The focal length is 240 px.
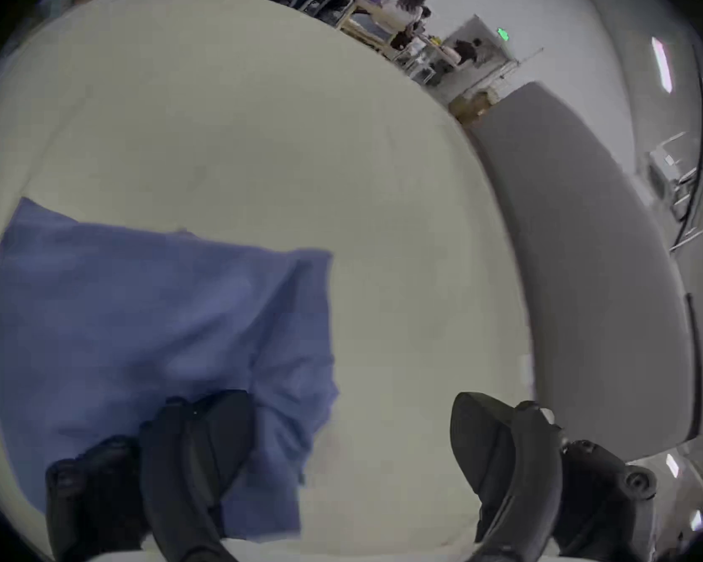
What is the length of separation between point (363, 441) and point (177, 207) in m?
0.234

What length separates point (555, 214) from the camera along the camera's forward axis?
21.08 inches

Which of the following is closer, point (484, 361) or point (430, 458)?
point (430, 458)

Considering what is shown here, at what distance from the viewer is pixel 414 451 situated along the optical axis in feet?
0.652

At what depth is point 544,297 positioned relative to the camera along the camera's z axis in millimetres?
529

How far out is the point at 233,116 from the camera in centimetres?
18.7

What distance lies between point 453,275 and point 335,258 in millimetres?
214

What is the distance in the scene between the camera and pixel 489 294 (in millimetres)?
417

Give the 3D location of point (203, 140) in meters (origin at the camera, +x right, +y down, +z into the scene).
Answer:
(-0.131, -0.126, 0.161)

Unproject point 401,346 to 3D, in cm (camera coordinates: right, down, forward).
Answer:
(5.1, 6.6, 23.0)

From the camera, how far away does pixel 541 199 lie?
58.3 cm

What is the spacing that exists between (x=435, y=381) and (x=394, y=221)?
0.647ft

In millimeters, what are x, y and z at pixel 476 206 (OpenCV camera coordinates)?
(324, -194, 545)

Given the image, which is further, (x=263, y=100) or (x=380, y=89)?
(x=380, y=89)

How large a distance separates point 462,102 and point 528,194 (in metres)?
5.329

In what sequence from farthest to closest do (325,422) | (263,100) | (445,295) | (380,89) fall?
(380,89) > (445,295) > (263,100) > (325,422)

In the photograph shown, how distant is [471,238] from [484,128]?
2.761 ft

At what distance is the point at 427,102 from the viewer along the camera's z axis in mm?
709

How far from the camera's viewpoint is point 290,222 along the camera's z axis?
19.4 cm

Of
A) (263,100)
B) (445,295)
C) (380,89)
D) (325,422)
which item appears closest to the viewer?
(325,422)

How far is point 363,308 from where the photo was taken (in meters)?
0.214

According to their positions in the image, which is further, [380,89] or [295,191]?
[380,89]

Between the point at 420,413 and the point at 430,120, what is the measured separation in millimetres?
765
